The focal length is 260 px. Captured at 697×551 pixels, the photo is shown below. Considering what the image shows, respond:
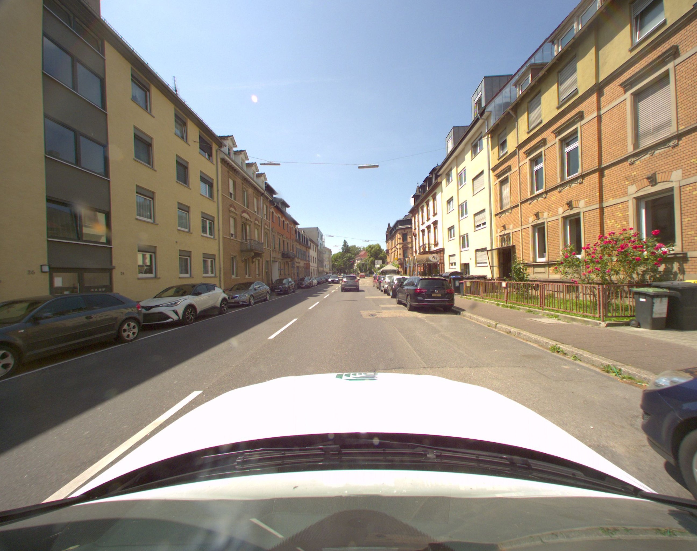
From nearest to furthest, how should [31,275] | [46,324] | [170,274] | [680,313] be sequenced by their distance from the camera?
1. [46,324]
2. [680,313]
3. [31,275]
4. [170,274]

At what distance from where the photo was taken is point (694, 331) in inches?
223

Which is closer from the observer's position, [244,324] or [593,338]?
[593,338]

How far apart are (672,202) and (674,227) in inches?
28.5

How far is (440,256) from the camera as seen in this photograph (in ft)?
93.4

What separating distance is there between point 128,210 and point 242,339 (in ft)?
33.2

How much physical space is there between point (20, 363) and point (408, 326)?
8241 mm

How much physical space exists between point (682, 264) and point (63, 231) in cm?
2171

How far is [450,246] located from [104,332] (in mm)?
25338

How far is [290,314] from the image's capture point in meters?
10.8

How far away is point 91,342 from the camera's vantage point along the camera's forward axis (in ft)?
20.0

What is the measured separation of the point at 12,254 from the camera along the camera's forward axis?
7753 mm

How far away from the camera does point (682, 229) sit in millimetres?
7257

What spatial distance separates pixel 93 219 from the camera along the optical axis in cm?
1101

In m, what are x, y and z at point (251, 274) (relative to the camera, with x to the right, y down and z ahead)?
(-10.07, 0.09, 25.70)

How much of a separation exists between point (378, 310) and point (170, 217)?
12.6 metres

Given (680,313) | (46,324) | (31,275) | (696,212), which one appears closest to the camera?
(46,324)

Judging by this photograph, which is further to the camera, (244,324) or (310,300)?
(310,300)

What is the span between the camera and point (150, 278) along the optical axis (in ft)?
42.5

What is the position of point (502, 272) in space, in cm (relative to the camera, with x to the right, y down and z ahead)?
(948, -9, 1654)

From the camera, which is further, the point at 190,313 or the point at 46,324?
the point at 190,313

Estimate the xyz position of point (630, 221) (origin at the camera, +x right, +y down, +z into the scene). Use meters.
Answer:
(9.15, -1.73, 8.62)

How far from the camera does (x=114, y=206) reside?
36.6 feet
